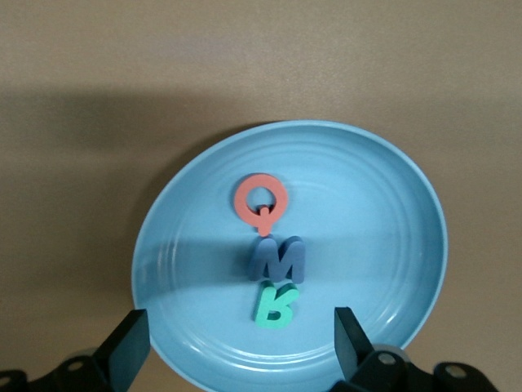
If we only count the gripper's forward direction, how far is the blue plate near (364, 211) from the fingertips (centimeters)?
4.9 cm
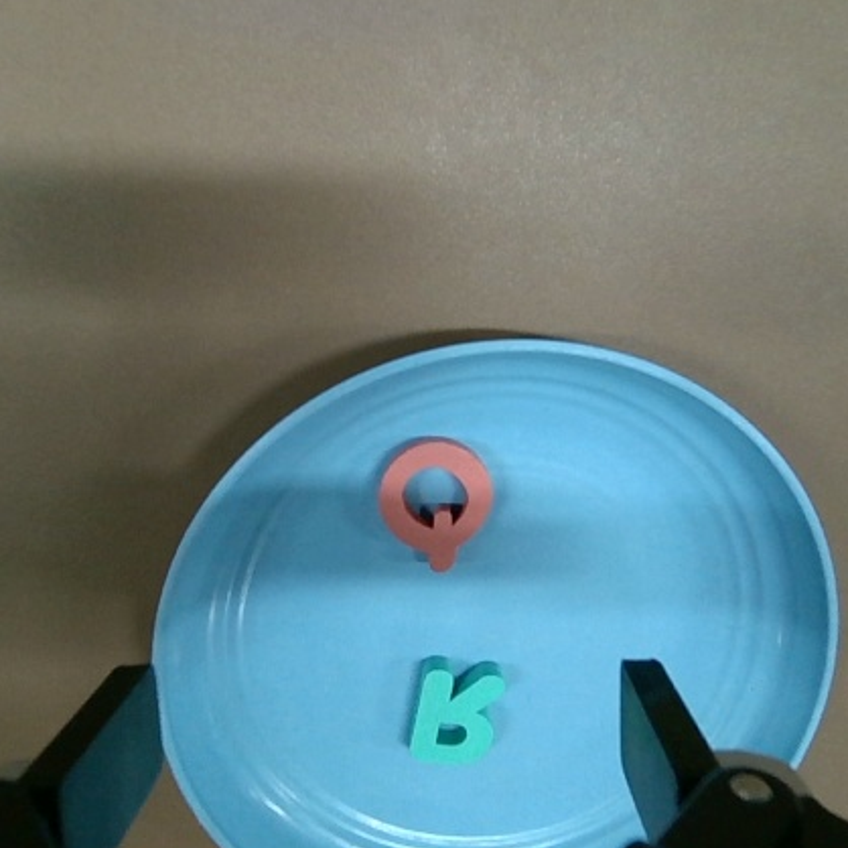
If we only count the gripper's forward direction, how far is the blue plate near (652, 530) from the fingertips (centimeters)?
7.5 cm
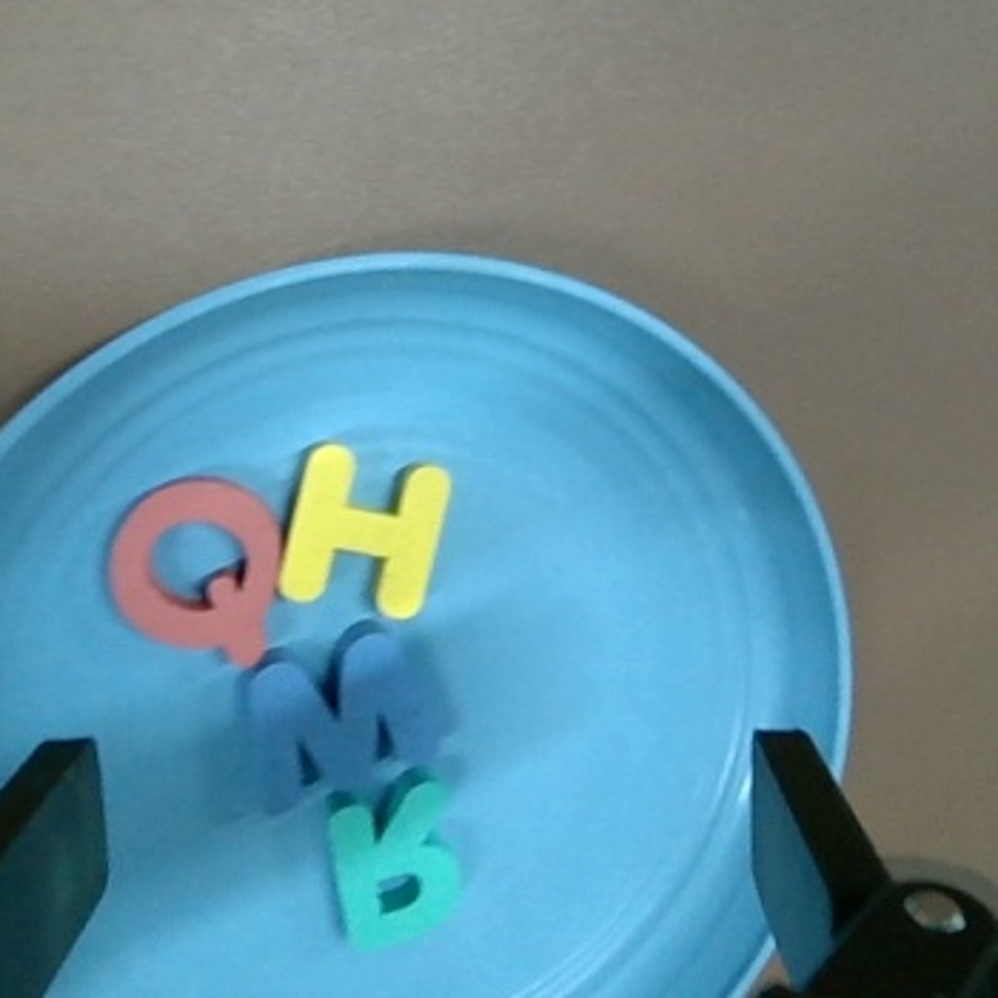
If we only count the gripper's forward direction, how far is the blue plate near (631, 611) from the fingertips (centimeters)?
8.0 cm
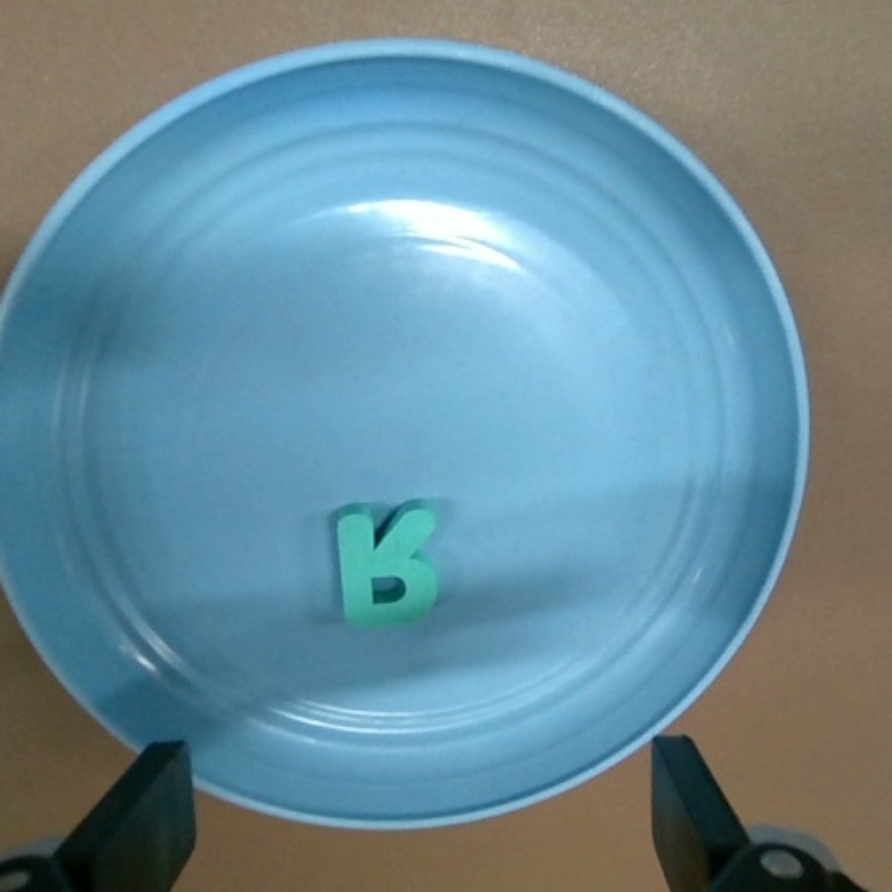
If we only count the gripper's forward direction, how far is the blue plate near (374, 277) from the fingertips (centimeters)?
3.7 cm
